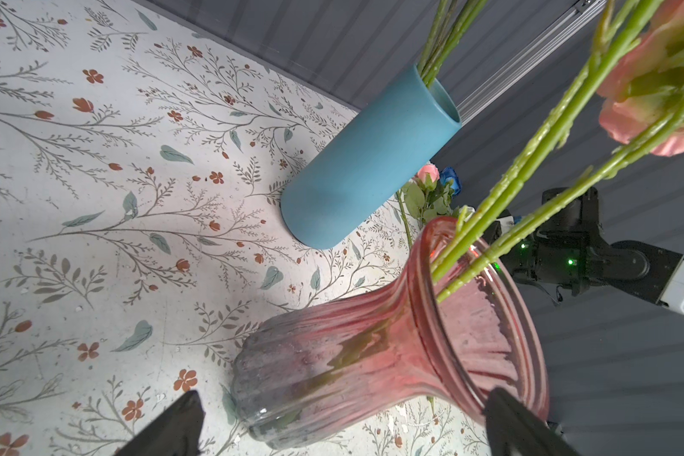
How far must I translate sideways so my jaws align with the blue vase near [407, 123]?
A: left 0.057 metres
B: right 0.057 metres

B

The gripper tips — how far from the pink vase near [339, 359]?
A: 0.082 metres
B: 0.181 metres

A

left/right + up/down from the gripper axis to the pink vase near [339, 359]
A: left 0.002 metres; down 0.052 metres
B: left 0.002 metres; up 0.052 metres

A

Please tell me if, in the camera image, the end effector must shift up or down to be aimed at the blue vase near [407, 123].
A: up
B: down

A

